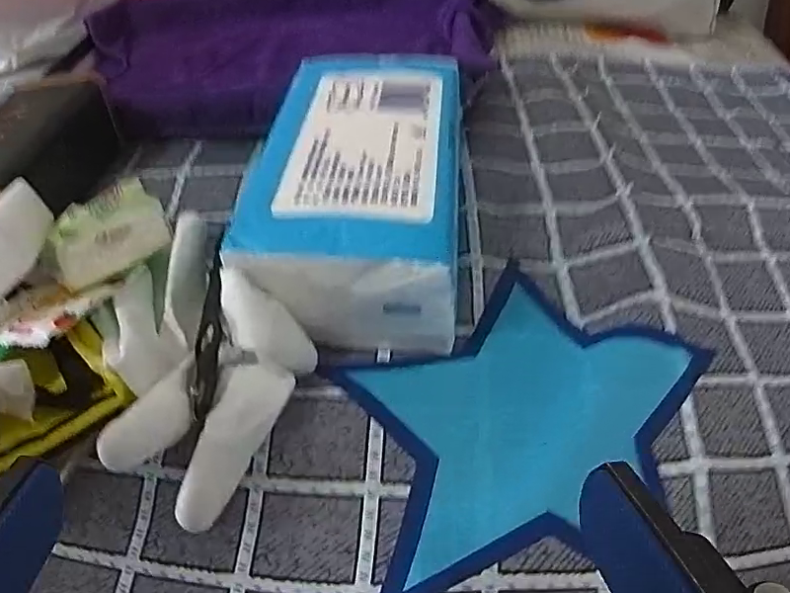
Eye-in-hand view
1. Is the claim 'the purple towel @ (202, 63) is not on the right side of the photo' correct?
yes
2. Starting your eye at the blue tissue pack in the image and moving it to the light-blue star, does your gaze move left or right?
right
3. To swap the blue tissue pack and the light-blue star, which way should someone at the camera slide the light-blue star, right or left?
left
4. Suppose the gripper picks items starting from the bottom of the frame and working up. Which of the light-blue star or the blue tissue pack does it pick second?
the blue tissue pack
